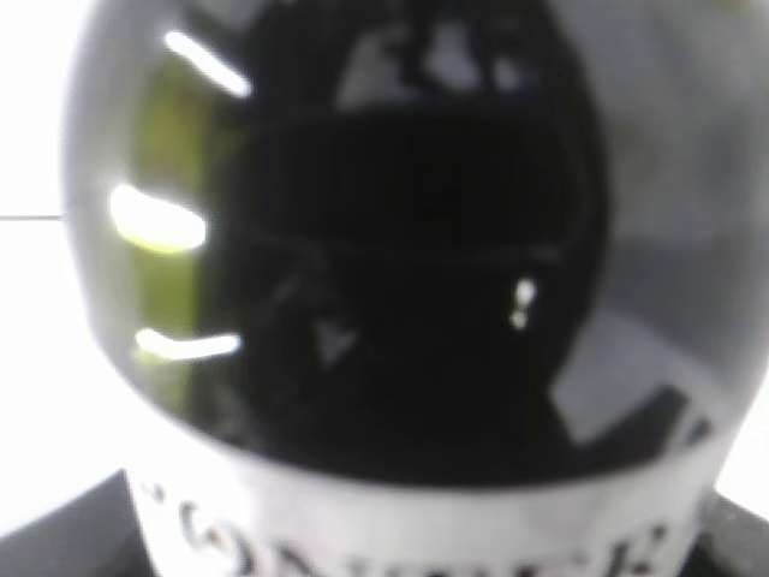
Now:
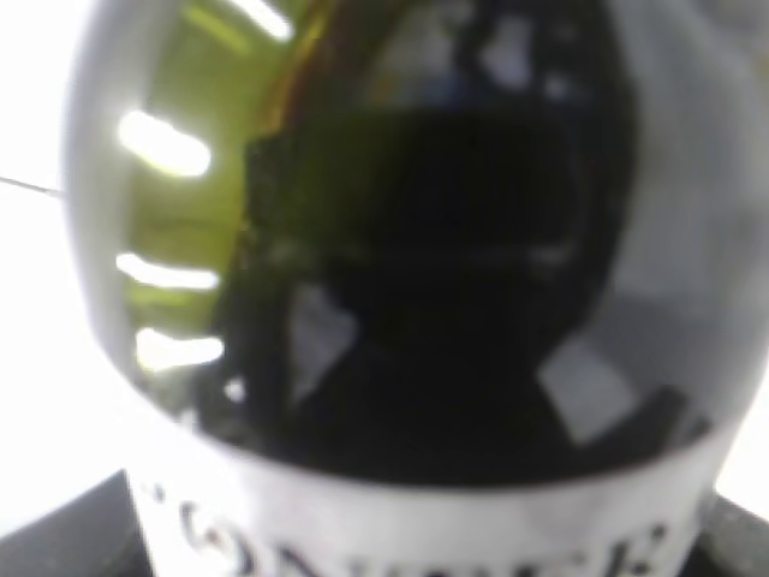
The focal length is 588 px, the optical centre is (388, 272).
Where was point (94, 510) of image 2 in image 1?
on the gripper
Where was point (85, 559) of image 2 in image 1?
on the gripper
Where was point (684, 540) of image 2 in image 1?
on the gripper
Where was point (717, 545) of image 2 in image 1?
on the gripper
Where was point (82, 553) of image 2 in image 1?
on the gripper
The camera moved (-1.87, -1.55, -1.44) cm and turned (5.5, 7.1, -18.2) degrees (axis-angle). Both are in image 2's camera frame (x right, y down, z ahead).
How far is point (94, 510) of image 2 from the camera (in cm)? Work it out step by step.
Match in image 1: it moves with the camera, so can't triangulate
Depth by eye ≈ 7.4 cm
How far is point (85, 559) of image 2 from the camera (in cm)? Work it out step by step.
Match in image 1: it moves with the camera, so can't triangulate
Depth by eye ≈ 6.3 cm
